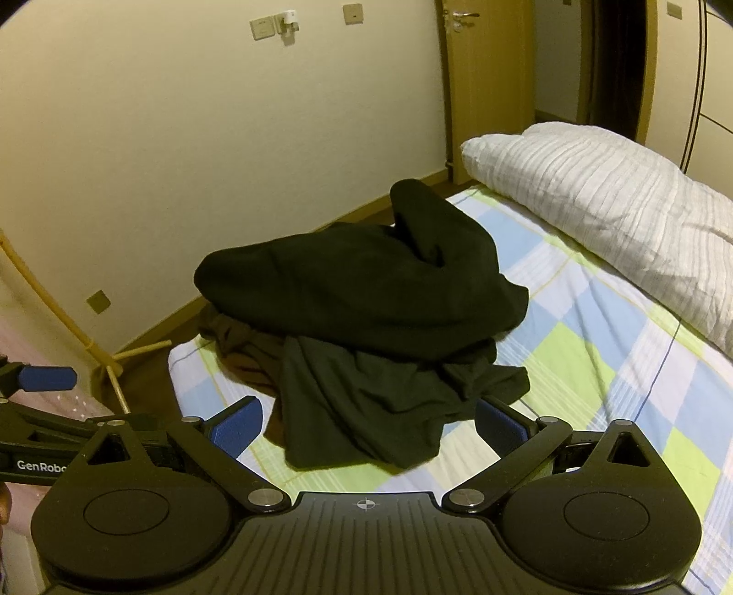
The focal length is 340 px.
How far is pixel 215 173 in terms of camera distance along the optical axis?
3.801 ft

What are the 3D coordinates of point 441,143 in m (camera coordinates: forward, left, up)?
(1.651, -0.442, 0.936)

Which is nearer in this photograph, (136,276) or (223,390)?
(223,390)

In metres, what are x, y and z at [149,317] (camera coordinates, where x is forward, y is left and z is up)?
(1.329, 0.939, -0.005)

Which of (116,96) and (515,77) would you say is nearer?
(116,96)

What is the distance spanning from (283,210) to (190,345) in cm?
102.0

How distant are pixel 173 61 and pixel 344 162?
0.876m

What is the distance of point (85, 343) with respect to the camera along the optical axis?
0.979m

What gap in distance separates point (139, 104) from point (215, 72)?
0.292 meters

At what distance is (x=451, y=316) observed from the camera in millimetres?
441

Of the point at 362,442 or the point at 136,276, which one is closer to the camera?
the point at 362,442

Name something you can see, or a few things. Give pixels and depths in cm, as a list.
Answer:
- striped white duvet [605, 202]: 53.4 cm
- black garment [367, 293]: 45.3 cm
- door [486, 92]: 146.4 cm

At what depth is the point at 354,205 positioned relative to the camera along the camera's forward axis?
5.316 ft

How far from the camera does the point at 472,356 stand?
17.96 inches

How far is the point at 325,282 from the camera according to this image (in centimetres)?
46.8

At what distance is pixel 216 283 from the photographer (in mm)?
519

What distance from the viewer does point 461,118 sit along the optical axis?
4.949 ft

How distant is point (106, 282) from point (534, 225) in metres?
1.482
